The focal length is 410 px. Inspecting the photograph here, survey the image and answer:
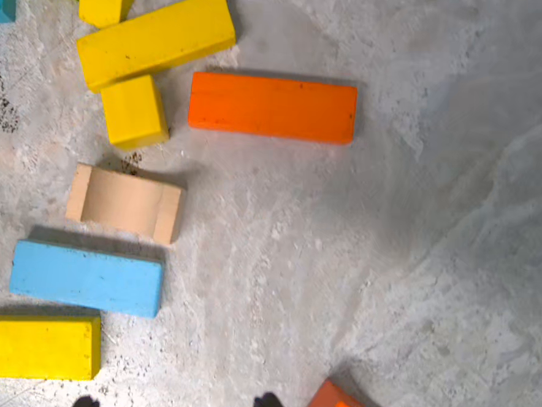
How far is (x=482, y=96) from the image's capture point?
10.48 inches

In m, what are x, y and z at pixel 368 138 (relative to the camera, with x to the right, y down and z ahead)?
(0.051, -0.035, 0.256)

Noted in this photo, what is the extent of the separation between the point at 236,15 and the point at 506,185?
17.2 centimetres

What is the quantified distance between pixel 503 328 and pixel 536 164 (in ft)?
0.276

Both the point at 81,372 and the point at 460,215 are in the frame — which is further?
the point at 460,215

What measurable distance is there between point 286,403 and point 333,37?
0.195m

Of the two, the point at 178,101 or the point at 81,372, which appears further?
the point at 178,101

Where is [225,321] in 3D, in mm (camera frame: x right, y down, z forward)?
(-28, 62, 240)

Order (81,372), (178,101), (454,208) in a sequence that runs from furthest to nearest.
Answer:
(454,208)
(178,101)
(81,372)

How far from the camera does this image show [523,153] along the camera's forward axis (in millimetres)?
268

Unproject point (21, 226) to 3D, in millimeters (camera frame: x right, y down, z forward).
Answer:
(-150, 14, 223)

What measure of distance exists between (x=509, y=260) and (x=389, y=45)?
126 mm

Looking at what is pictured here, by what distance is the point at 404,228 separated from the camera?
0.257 metres

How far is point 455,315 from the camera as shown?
259mm

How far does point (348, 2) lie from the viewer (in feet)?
0.844

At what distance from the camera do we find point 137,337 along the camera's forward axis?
0.233 meters

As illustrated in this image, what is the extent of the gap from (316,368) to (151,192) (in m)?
0.128

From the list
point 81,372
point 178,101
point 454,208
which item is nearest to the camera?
point 81,372

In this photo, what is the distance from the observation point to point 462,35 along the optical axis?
0.872 ft

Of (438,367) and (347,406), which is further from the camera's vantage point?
(438,367)

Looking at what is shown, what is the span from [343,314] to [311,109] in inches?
4.20

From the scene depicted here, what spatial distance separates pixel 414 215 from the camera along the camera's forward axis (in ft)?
0.846

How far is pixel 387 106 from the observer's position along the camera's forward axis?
258 mm
